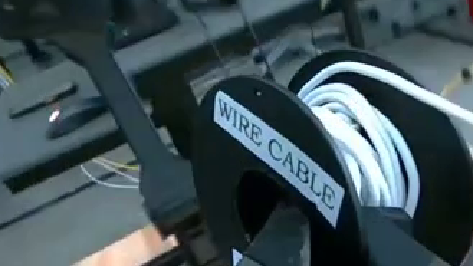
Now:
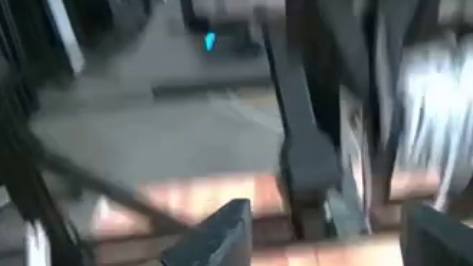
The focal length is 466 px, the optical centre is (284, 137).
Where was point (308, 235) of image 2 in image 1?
[202, 257]
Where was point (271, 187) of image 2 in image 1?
[157, 235]
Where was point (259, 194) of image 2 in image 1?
[150, 245]
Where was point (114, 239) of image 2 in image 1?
out of view
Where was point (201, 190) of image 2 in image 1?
out of view
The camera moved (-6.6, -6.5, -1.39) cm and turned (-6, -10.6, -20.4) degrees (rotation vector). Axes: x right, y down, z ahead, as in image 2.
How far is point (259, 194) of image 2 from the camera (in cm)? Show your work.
Match in image 1: (150, 245)
Lens distortion: small
With the camera's turn undone = (150, 245) rotated by (6, 10.6, 20.4) degrees = (220, 157)
Disparity in x = 220 - 259 = -39 px
Pixels from centre = 220 - 284 = -64 px
Depth = (focal length * move right - pixels from centre * move ahead) / disparity = (466 * (-6.6) - (-64) * (-1.39)) / (-39) = (-3075.6 - 88.96) / (-39) = -3164.56 / (-39) = 81.1 cm
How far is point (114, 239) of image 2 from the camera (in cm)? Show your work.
Match in image 1: out of view, so can't triangulate
Estimated depth ≈ 72.1 cm
